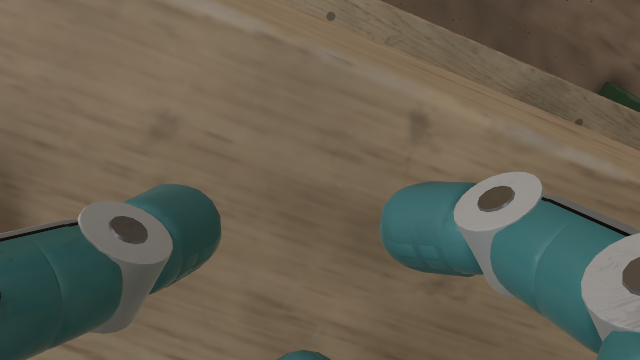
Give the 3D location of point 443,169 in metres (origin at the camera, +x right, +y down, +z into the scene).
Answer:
(0.032, -0.003, 0.156)

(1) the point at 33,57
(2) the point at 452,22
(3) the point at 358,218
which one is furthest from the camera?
(2) the point at 452,22

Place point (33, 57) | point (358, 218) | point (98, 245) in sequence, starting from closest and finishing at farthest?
point (98, 245) → point (33, 57) → point (358, 218)

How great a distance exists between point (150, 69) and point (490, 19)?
38.94 inches

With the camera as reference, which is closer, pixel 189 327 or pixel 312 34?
pixel 312 34

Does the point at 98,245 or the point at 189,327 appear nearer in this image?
the point at 98,245

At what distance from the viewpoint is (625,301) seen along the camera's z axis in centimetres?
7.4

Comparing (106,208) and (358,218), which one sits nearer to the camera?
(106,208)

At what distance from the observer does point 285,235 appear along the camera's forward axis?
16.3 centimetres

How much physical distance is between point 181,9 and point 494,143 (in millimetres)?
82

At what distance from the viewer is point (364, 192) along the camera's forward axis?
0.519ft

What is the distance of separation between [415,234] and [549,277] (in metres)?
0.032

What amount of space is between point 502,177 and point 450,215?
1.2cm

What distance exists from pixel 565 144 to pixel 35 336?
0.427ft

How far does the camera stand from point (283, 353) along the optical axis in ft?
0.595

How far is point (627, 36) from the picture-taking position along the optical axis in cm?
106.0

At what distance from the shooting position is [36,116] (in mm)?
146

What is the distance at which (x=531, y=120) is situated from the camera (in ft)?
0.541

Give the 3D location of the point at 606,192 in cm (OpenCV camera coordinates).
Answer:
(7.6, 0.3, 16.1)

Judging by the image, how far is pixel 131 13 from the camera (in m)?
0.136

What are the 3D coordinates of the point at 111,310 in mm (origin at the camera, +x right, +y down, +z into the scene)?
(-32, 20, 94)

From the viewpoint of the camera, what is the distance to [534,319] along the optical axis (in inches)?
7.05
